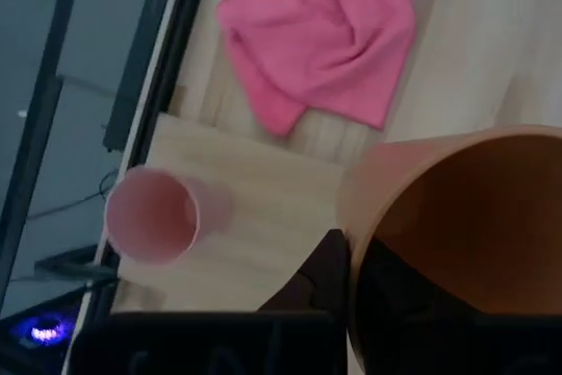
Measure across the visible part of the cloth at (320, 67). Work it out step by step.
Real size ≈ 19.6 cm
Edges: (234, 67), (402, 67)
Size in pixels = 402 − 234 = 168 px
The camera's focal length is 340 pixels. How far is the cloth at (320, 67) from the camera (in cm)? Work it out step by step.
Distance from the camera = focal length × real size / size in pixels = 340 × 19.6 / 168 = 39.7 cm
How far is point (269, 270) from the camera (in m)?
0.370
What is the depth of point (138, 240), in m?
0.290
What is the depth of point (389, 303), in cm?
6.5
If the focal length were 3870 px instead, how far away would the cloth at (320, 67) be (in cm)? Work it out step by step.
Distance from the camera = focal length × real size / size in pixels = 3870 × 19.6 / 168 = 451.5 cm
